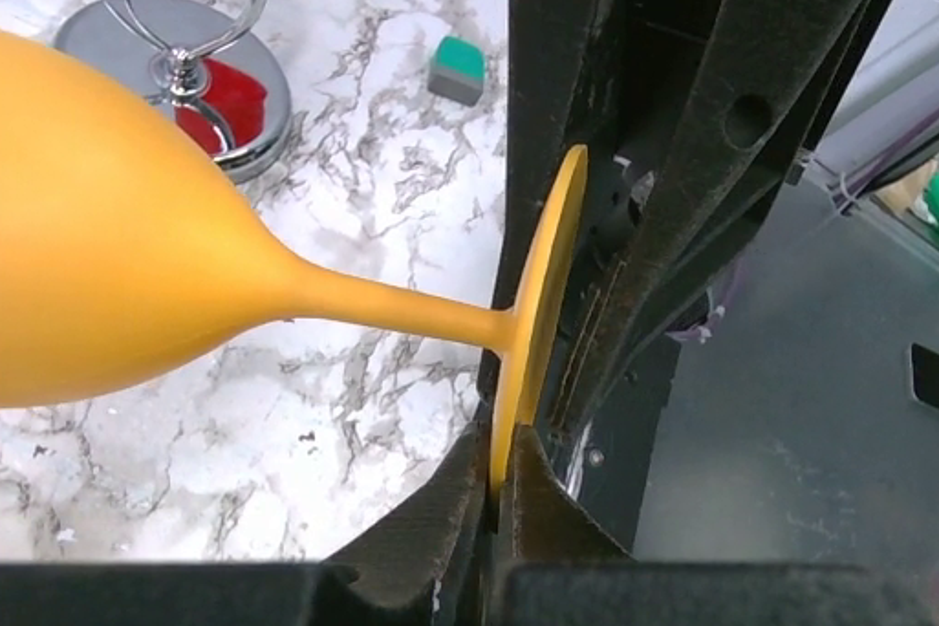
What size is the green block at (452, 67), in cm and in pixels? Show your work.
Physical span ≈ 4.8 cm
Edge pixels: (430, 59), (485, 80)
Span in pixels = √((485 − 430)² + (80 − 59)²) = 59 px
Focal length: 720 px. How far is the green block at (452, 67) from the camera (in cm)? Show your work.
Distance from the camera = focal length × physical span ÷ span in pixels = 720 × 4.8 ÷ 59 = 58.6 cm
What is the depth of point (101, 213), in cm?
12.4
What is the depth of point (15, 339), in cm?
12.5
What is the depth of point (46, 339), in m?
0.127
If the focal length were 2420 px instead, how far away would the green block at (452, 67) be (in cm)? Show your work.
Distance from the camera = focal length × physical span ÷ span in pixels = 2420 × 4.8 ÷ 59 = 196.9 cm
